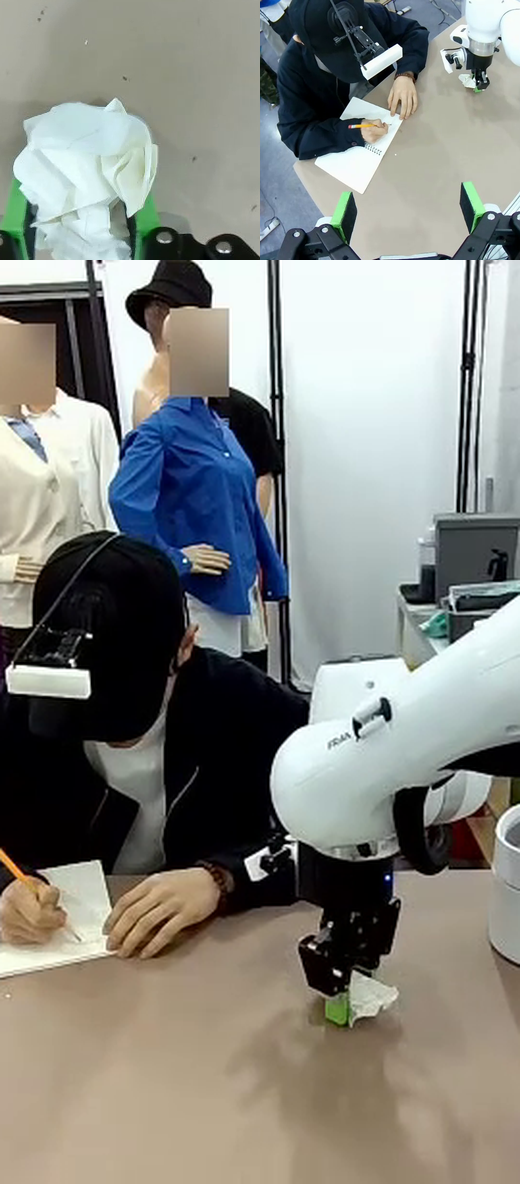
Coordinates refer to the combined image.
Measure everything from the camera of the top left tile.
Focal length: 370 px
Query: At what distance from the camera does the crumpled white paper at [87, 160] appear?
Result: 12.1 cm
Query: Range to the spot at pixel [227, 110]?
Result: 13.7 cm
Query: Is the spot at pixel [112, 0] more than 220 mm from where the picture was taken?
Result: nope
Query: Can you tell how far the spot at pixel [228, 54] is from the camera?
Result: 12.5 cm
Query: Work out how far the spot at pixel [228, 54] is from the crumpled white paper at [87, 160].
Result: 6.1 cm
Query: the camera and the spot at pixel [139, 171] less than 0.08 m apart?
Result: nope
